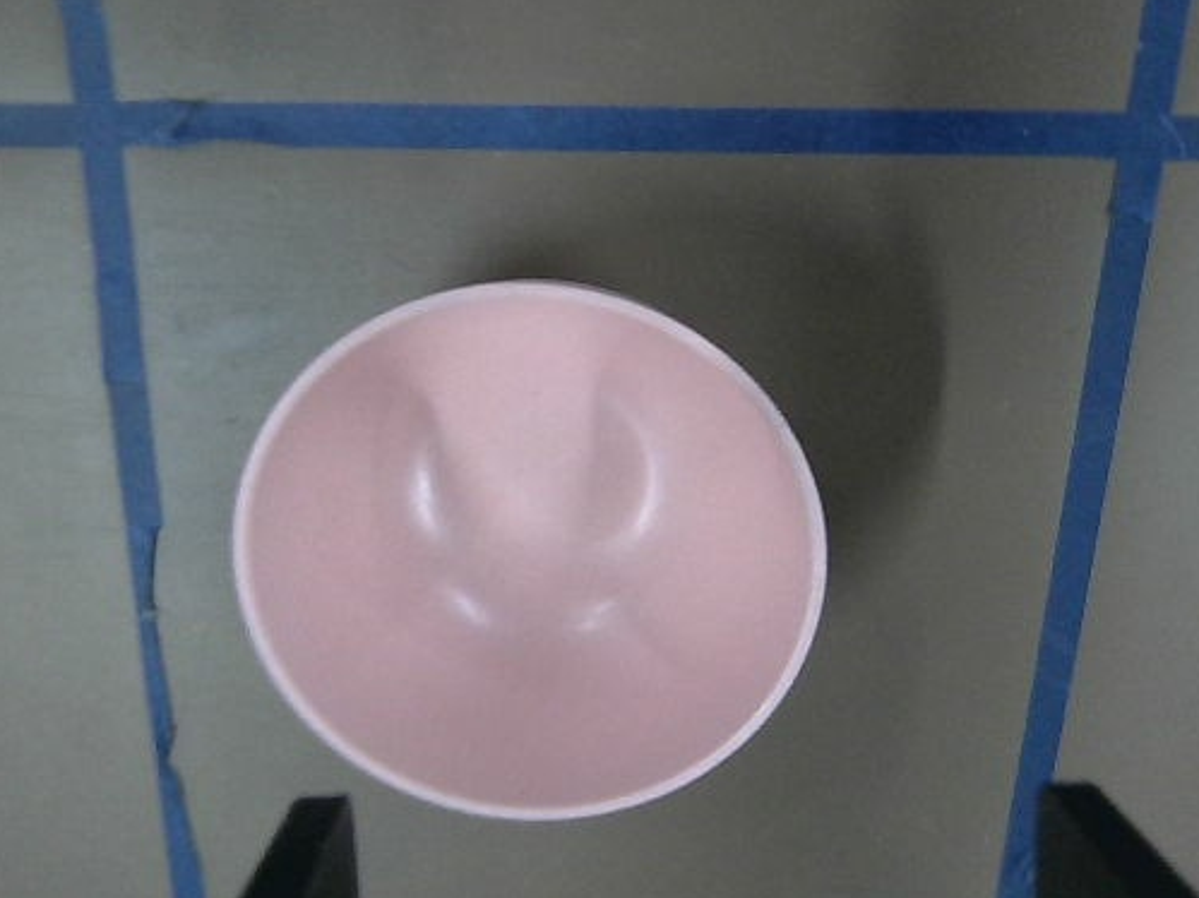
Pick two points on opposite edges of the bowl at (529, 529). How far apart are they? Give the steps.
Real size ≈ 11.9 cm
Edges: (234, 549), (825, 549)
Size in pixels = 825 − 234 = 591 px
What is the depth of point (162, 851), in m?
0.318
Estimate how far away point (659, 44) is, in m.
0.243
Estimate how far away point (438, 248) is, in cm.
26.0
